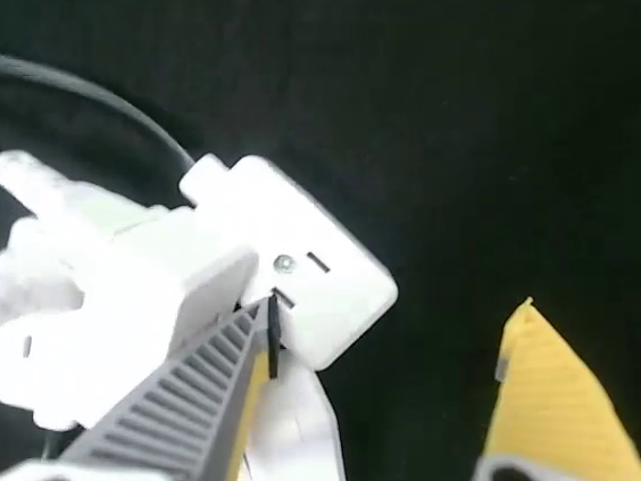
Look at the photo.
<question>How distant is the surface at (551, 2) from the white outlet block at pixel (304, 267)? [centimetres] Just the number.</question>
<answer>9.3</answer>
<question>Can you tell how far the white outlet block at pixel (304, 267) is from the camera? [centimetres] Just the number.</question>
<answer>12.1</answer>
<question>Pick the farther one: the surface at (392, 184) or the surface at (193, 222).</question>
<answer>surface at (392, 184)</answer>
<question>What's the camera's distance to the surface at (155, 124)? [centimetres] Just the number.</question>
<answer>13.2</answer>
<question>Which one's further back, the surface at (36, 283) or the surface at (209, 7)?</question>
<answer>surface at (209, 7)</answer>
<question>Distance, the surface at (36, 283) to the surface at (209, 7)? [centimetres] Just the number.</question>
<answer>7.9</answer>
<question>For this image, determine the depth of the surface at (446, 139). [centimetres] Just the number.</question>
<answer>13.9</answer>
